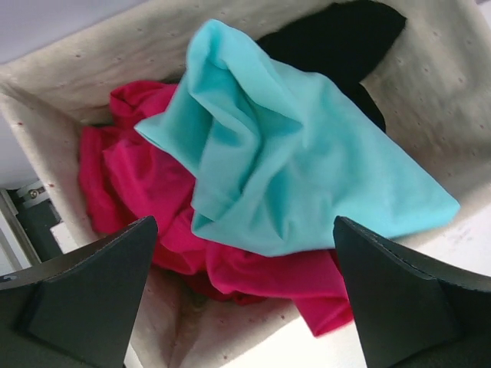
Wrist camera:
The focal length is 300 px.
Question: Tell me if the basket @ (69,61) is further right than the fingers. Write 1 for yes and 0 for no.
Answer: 0

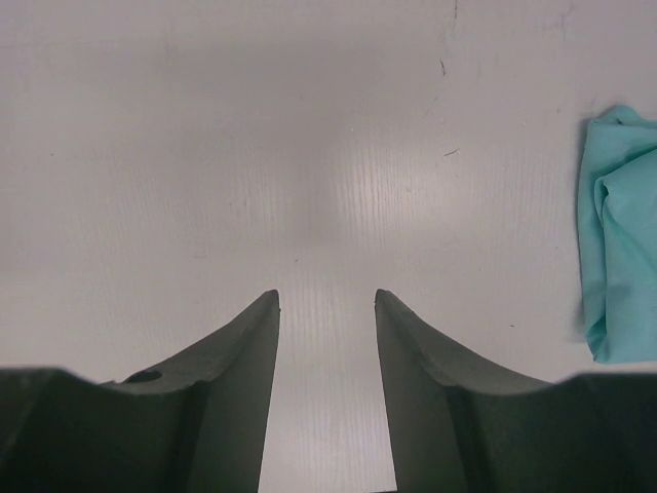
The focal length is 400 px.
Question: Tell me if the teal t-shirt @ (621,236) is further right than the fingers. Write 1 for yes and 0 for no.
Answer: 1

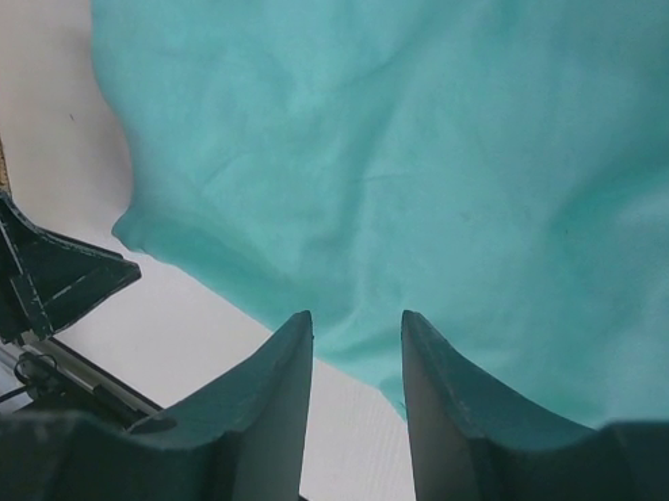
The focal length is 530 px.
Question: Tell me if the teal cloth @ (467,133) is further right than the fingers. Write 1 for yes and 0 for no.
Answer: 1

